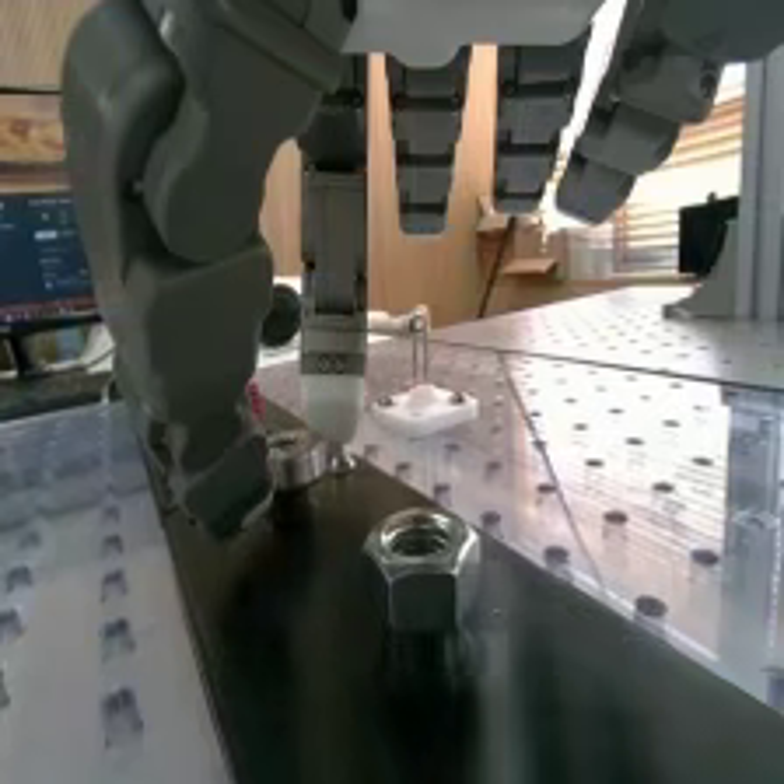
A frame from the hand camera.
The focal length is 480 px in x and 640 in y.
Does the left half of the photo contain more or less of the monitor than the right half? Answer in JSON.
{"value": "more"}
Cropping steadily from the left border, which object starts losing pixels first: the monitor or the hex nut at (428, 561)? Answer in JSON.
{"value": "the monitor"}
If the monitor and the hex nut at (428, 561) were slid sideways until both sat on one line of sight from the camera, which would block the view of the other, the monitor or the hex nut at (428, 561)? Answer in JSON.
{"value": "the hex nut"}
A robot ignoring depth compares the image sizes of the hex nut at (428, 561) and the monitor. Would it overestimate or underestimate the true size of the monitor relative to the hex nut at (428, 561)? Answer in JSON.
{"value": "underestimate"}
